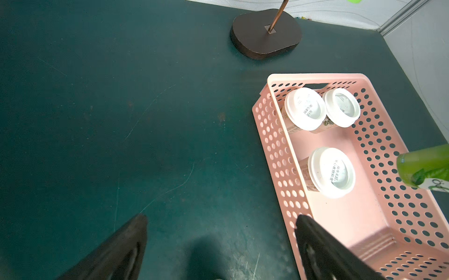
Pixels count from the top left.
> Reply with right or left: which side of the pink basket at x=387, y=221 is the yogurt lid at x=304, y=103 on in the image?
left
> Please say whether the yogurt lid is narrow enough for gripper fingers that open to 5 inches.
yep
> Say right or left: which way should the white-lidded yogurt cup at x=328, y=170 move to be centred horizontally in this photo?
left
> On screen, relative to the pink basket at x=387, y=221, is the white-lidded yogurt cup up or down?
up
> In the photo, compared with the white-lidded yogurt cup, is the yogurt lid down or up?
up
